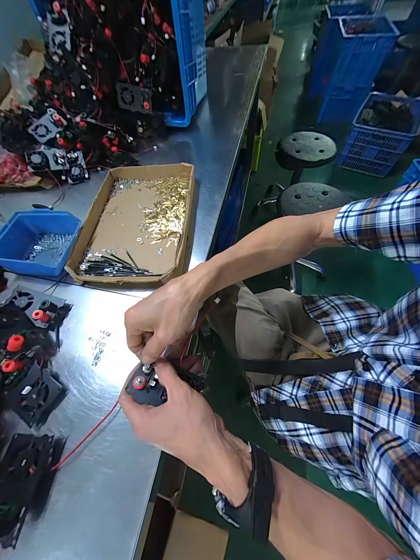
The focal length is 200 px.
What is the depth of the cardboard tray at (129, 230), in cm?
44.2
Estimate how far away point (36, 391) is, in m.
0.274
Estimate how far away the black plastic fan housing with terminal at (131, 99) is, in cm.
57.1
